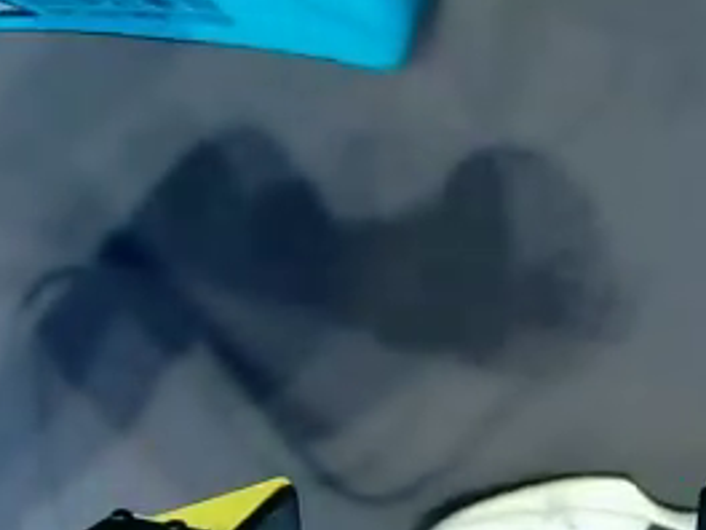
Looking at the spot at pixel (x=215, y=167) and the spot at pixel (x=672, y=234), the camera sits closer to the spot at pixel (x=672, y=234).
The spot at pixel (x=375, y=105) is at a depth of 308 millimeters.
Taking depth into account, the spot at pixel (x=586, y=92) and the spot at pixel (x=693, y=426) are 216 millimeters apart.
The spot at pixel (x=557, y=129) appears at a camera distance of 291 millimeters.
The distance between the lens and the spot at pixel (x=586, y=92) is 286 millimeters.
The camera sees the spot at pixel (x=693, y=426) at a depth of 293 millimeters.
